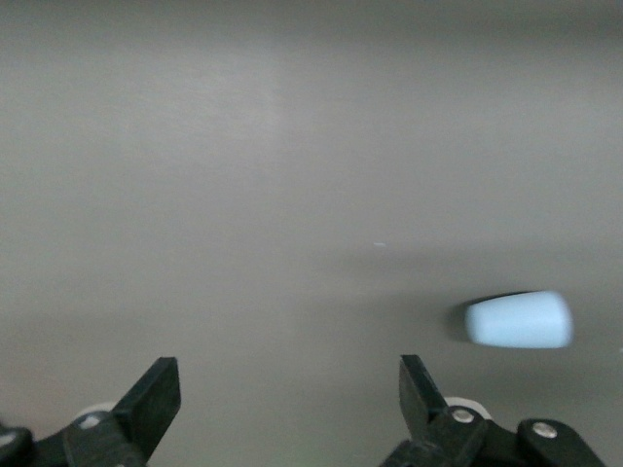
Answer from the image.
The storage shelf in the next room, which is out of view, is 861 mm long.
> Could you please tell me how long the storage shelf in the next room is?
861 mm
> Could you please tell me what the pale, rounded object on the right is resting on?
A plain grey surface
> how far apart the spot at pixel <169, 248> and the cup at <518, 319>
497 mm
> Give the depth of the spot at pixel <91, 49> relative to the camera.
499 mm
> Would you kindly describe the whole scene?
The photo looks onto a plain, mostly empty grey surface. A pale bluish-white object with a rounded end lies towards the right, with a dark shadow beside it. Two black gripper jaws with metal screws reach in from the bottom corners.
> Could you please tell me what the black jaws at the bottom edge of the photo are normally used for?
They are normally used for gripping and holding objects.
